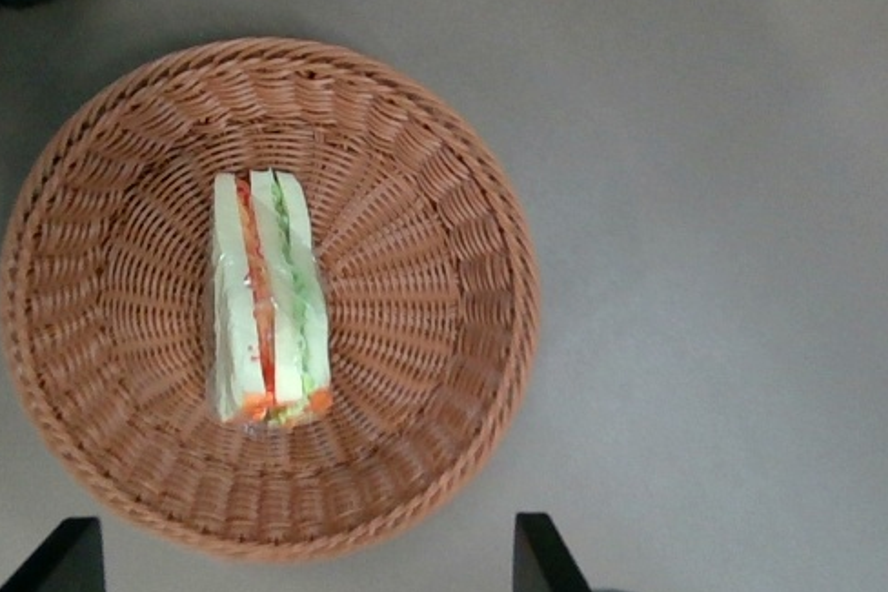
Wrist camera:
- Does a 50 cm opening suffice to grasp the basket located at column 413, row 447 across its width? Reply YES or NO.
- YES
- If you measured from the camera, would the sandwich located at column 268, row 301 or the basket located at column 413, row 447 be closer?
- The sandwich is closest.
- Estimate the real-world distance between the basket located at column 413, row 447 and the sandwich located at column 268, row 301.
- About 14.6 cm, straight-line.
